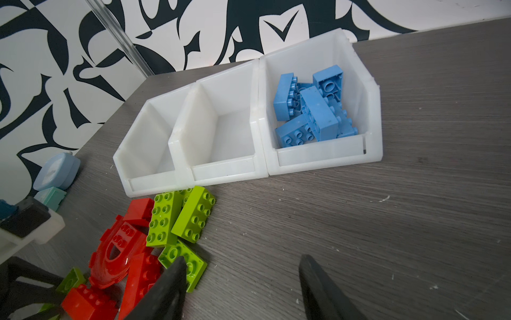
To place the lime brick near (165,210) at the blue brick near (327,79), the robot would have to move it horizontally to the right in the image.
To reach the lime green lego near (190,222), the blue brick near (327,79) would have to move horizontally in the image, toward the left.
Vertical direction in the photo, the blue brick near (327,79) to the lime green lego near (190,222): down.
